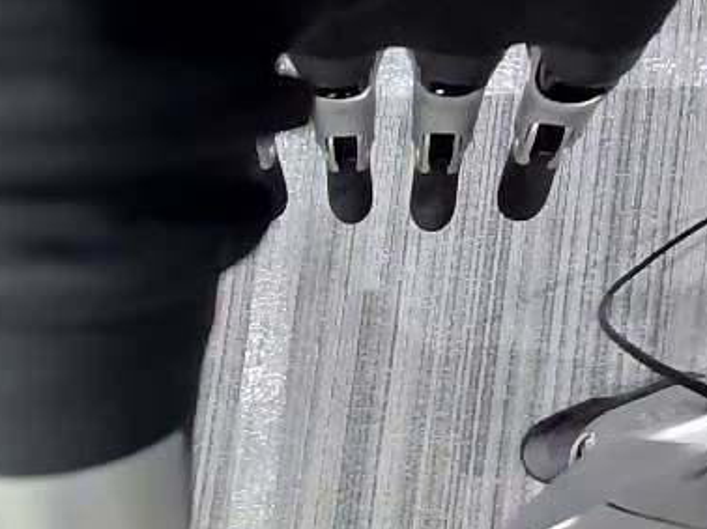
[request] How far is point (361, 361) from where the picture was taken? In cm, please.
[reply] 59.7
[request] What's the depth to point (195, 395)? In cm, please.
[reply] 7.5
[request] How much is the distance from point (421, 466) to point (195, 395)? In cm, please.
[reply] 53.5
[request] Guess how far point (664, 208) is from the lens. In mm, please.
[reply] 546
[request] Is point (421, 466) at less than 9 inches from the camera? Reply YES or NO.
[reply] NO
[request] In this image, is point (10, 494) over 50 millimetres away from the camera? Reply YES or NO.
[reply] YES
